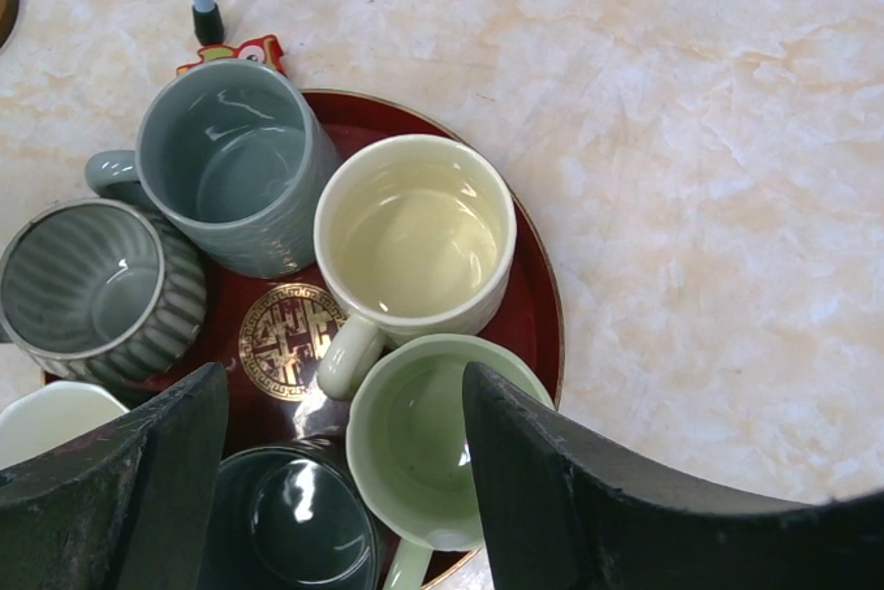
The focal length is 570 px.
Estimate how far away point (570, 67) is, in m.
0.349
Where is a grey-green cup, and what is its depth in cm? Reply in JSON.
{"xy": [234, 160], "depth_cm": 34.7}
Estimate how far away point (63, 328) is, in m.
0.316
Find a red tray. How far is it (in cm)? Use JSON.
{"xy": [272, 317], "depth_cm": 34.4}
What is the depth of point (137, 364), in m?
0.284
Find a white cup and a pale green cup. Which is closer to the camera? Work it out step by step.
White cup: at (414, 219), depth ≈ 33.5 cm
Pale green cup: at (406, 431), depth ≈ 26.9 cm
Compare the depths: 26.9 < 33.5
Answer: pale green cup
